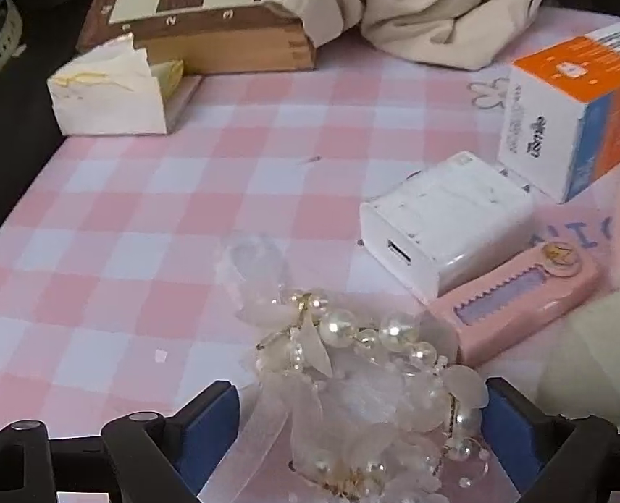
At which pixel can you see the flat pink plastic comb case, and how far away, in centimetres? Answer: [512, 299], 17.1 centimeters
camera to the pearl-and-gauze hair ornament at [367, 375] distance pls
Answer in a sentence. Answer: I'd estimate 14.2 centimeters.
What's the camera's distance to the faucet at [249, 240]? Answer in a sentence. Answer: This image doesn't seem to have a faucet in it.
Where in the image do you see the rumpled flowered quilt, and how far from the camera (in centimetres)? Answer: I can't tell, because I don't see any rumpled flowered quilt.
